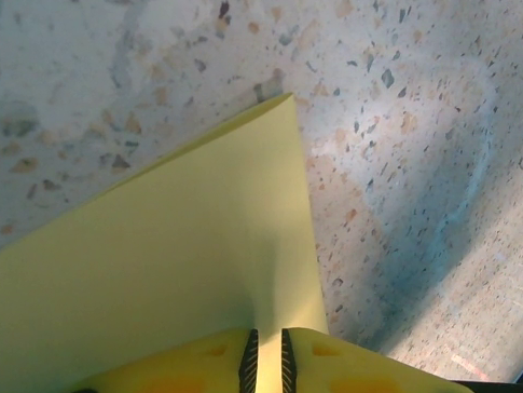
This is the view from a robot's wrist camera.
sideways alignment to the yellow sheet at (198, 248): Left 1 cm
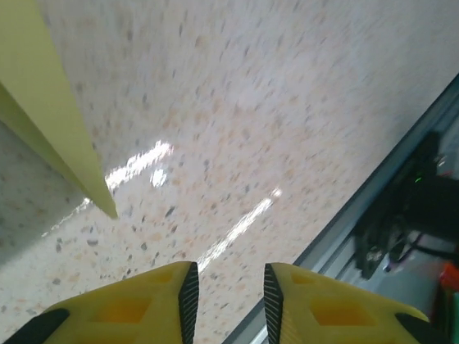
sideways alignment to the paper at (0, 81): Left 6 cm
